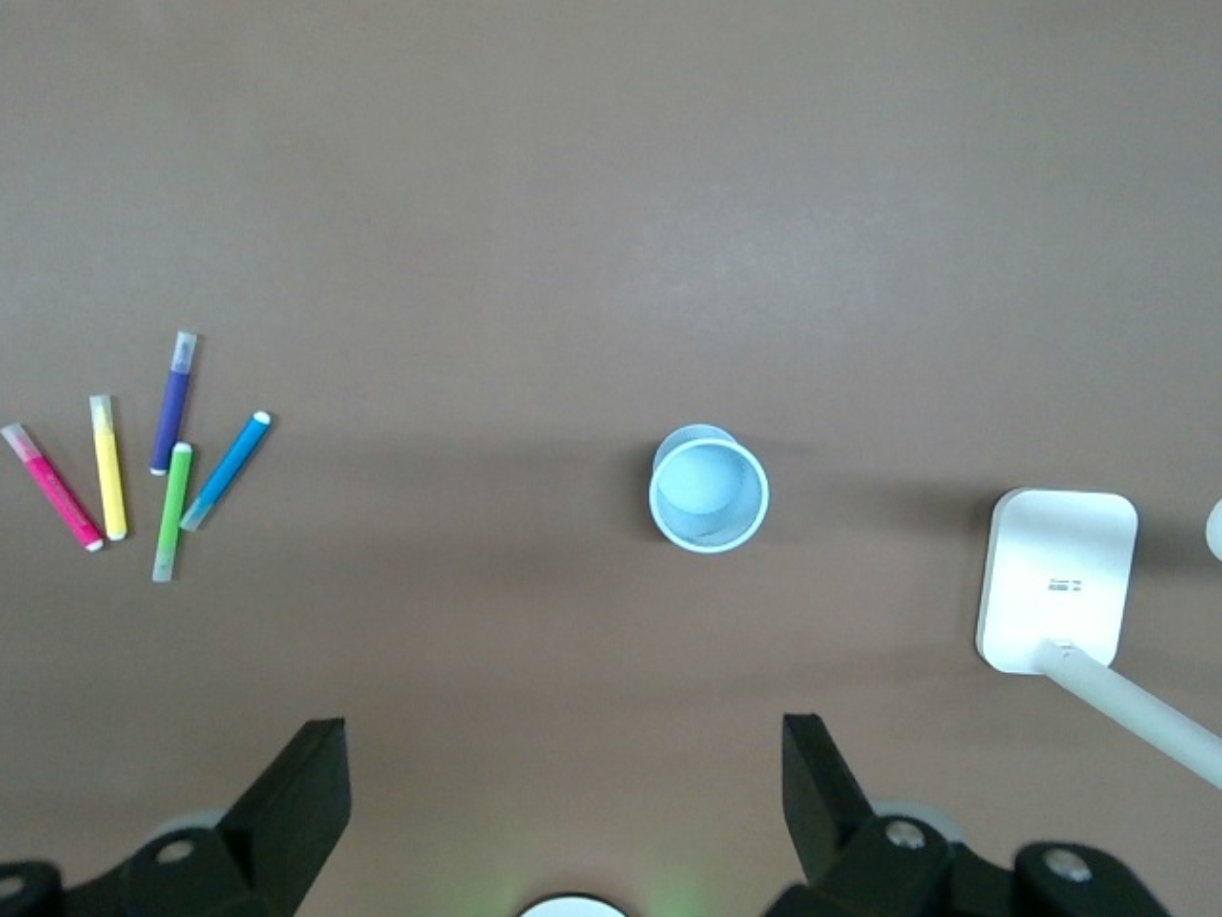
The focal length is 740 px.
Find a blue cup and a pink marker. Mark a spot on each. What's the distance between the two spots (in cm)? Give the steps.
Blue cup: at (709, 488), depth ≈ 64.2 cm
Pink marker: at (52, 488), depth ≈ 66.4 cm
Gap across the image ≈ 59.2 cm
Depth gap = 66.4 - 64.2 = 2.2 cm
Total distance = √(gap across the image² + depth gap²) = √(59.2² + 2.2²) = 59.2 cm
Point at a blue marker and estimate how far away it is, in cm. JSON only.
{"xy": [224, 470], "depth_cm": 65.8}
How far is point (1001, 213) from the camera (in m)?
0.611
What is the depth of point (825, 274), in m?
0.624
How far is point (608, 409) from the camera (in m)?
0.648
